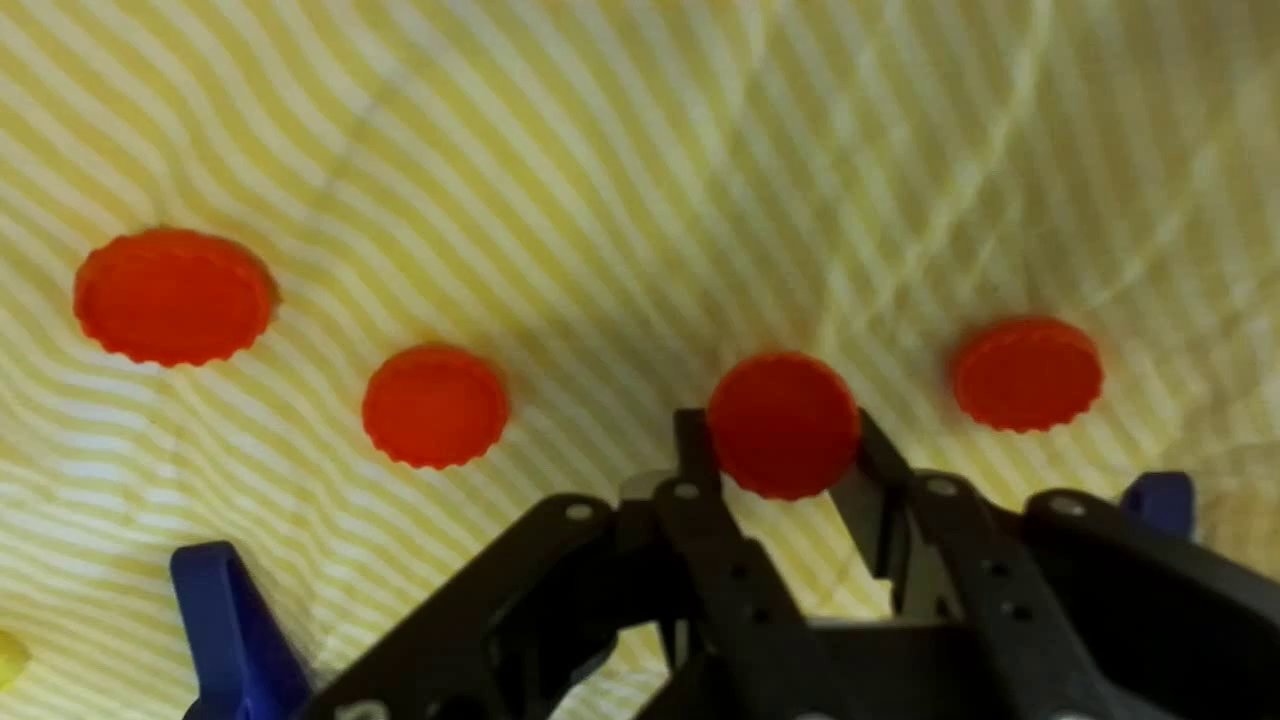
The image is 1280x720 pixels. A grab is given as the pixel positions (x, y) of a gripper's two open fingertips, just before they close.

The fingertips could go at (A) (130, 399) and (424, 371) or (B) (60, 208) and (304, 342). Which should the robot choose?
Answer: B

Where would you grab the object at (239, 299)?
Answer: [[40, 198], [304, 365]]

